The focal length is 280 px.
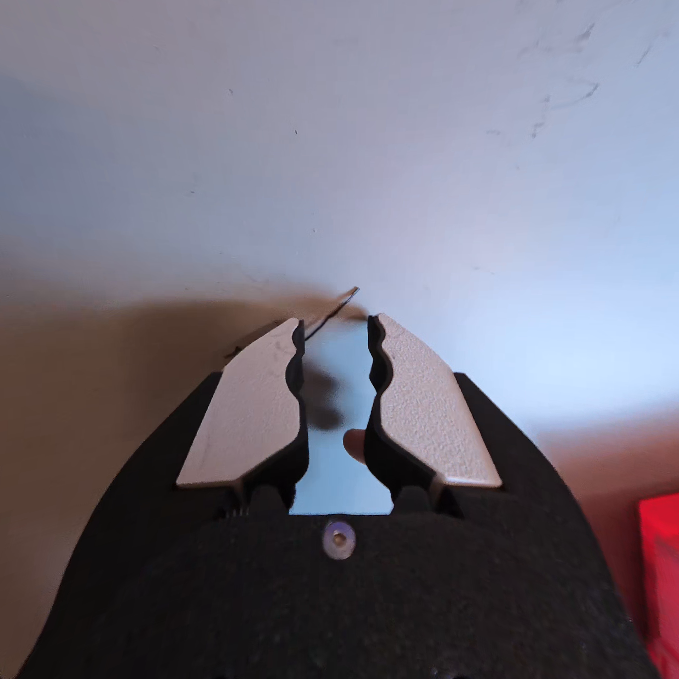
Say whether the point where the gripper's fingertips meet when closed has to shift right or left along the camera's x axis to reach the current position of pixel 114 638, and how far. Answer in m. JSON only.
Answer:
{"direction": "left", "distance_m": 0.031}

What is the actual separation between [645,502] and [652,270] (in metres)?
0.13

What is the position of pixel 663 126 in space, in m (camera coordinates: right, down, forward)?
(0.153, -0.100, 0.134)

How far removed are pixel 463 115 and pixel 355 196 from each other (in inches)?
2.44

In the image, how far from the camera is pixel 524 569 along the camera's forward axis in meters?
0.05

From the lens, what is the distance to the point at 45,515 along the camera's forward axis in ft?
0.54

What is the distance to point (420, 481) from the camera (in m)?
0.07

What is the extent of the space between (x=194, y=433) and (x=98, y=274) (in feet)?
0.41

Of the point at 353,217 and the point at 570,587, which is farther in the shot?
the point at 353,217

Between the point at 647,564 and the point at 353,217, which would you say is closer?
the point at 353,217

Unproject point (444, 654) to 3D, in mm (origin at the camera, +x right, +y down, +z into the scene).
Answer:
(14, 42, 38)

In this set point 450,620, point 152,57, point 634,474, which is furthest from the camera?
point 634,474

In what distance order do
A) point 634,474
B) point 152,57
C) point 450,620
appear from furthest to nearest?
point 634,474, point 152,57, point 450,620

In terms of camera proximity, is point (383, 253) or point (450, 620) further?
point (383, 253)

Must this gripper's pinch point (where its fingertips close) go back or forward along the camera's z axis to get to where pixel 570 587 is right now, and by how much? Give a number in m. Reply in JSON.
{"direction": "back", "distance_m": 0.097}

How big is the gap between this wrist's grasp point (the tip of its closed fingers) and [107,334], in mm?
122

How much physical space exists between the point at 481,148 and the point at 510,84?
3.0 cm

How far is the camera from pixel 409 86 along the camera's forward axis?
133 mm

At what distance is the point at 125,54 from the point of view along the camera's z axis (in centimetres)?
13.1

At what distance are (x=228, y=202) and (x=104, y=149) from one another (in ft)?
0.21

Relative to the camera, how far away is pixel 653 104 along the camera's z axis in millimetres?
133

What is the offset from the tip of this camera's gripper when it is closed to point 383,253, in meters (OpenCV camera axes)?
(0.023, -0.035, 0.000)

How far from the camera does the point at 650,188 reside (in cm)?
13.9

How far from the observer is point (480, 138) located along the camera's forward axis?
136mm

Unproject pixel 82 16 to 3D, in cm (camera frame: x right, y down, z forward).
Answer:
(-11.6, -14.5, 12.8)

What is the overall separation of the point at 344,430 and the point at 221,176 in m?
0.14

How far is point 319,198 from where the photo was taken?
0.14 m
